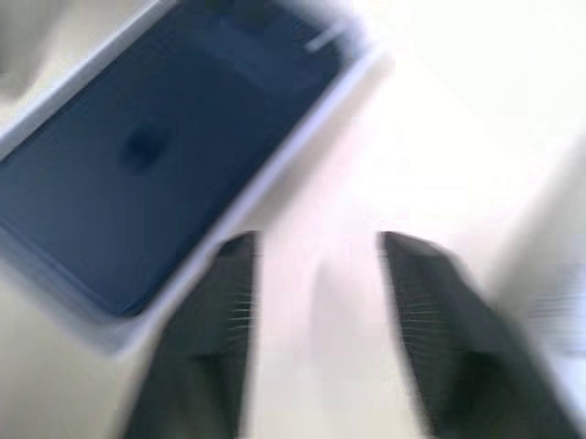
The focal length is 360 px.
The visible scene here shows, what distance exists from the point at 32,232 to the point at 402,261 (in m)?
0.131

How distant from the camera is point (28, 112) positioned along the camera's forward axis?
0.148 m

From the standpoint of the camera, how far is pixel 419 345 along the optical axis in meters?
0.073

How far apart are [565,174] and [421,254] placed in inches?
5.52

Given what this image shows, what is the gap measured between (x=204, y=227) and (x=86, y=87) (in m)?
0.082

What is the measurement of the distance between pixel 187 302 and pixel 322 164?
0.105 meters

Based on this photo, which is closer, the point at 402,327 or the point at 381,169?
the point at 402,327

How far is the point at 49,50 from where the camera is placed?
159 mm

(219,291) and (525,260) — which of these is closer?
(219,291)

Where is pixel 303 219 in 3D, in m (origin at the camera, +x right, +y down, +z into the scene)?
(0.006, 0.000, 0.148)

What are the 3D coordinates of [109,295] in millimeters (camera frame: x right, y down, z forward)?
(-65, 28, 130)

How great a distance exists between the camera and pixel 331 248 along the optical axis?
5.73 inches

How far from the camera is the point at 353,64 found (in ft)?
0.566

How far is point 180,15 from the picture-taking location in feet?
0.551

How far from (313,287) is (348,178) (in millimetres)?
51

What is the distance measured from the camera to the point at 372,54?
176 mm

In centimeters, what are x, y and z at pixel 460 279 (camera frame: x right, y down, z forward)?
(3.3, 1.2, 7.0)

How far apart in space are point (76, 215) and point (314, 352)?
4.00 inches

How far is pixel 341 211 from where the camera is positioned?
6.01 inches

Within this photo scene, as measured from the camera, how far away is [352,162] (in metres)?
0.160

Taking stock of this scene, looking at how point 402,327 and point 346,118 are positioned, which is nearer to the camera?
point 402,327
